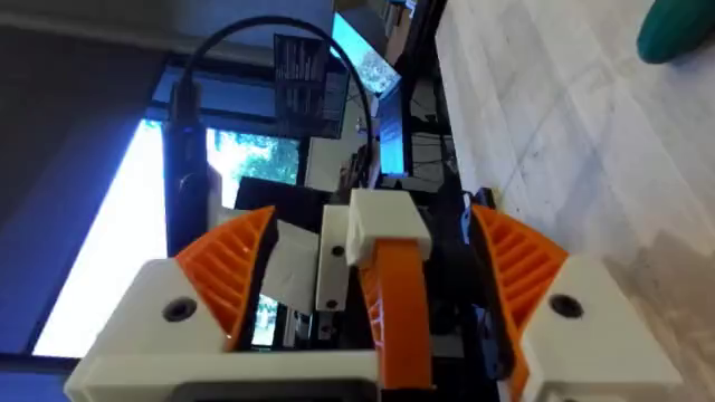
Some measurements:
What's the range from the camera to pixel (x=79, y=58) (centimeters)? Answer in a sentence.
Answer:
The camera sees pixel (x=79, y=58) at a depth of 302.8 cm.
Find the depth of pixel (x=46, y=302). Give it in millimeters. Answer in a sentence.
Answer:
The camera sees pixel (x=46, y=302) at a depth of 2136 mm.
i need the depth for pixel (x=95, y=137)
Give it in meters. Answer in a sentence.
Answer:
Relative to the camera, pixel (x=95, y=137) sits at a depth of 2.724 m.
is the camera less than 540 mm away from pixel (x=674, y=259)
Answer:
yes
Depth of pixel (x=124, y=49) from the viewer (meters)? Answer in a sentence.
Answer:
The camera is separated from pixel (x=124, y=49) by 3.176 m.
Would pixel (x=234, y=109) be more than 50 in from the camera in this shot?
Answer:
yes
